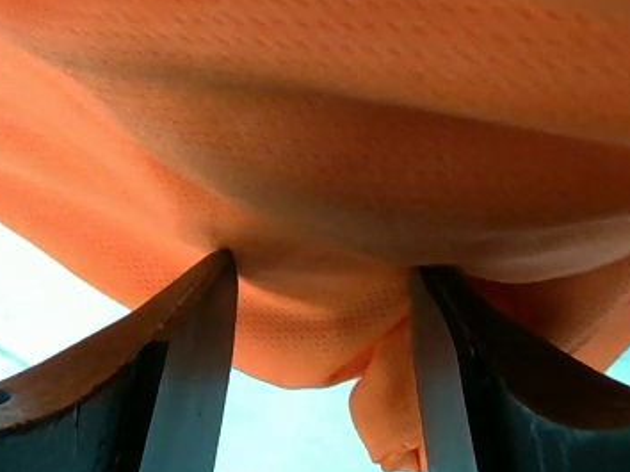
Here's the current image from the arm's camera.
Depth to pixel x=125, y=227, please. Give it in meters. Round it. 0.16 m
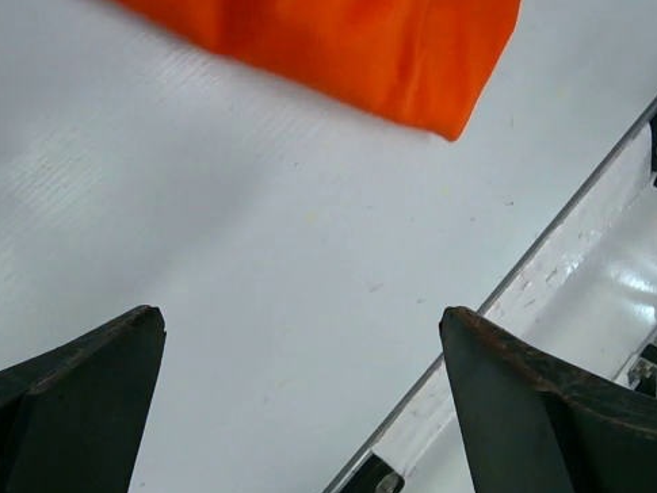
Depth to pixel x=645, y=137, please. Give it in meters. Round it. 0.52 m
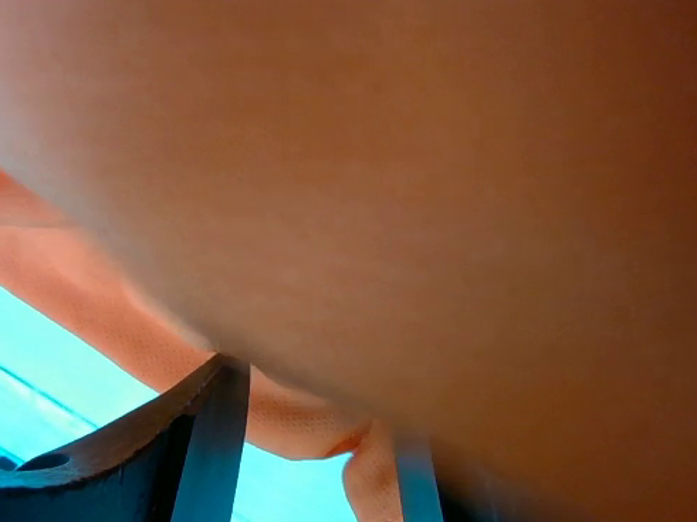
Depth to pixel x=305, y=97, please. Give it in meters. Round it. 0.10 m
